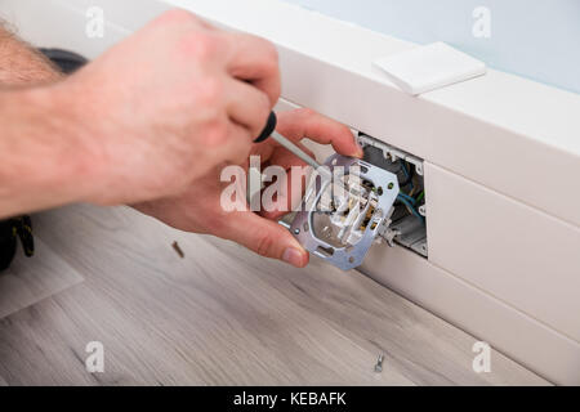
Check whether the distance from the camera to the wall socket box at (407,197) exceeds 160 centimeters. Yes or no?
No.
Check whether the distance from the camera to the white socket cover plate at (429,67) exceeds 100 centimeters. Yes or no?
No.
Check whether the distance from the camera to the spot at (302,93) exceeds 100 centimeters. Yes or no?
No.
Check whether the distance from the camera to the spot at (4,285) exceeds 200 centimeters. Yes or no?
No.
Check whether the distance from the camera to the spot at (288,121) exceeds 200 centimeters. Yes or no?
No.
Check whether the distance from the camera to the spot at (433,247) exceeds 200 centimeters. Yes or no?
No.
